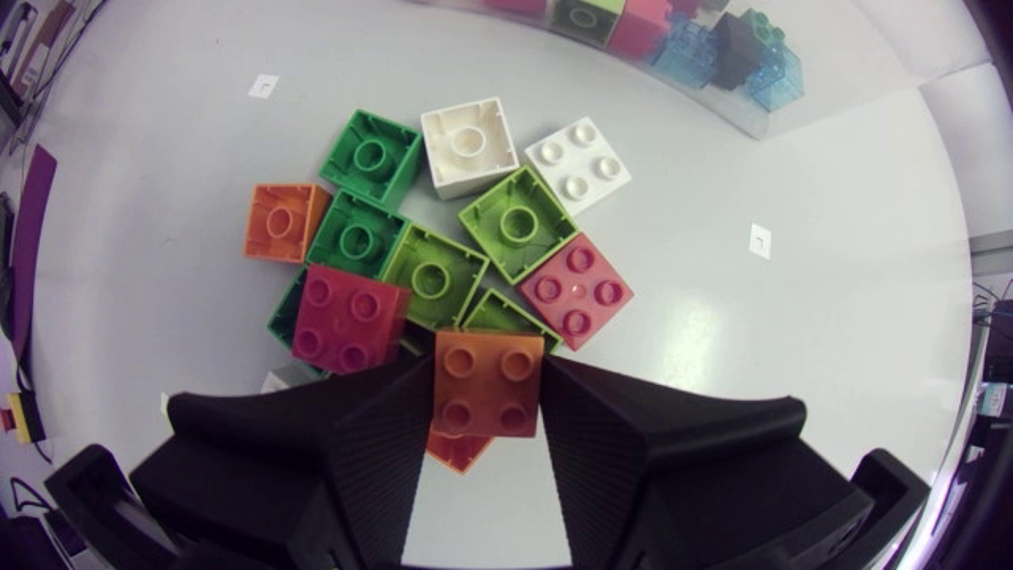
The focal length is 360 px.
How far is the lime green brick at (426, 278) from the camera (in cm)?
12.8
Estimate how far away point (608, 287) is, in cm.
12.6
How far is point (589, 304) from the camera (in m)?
0.13
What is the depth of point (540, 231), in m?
0.13
